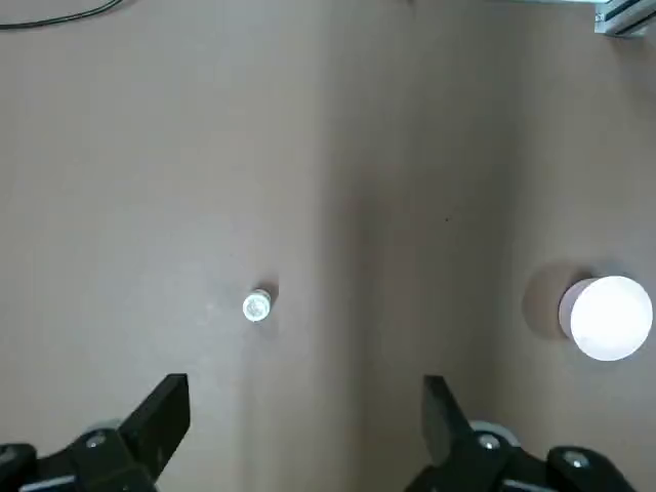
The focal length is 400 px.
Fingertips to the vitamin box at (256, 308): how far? 35.3 cm
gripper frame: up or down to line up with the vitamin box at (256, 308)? down
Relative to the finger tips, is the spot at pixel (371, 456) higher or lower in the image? lower
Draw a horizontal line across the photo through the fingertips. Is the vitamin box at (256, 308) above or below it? above
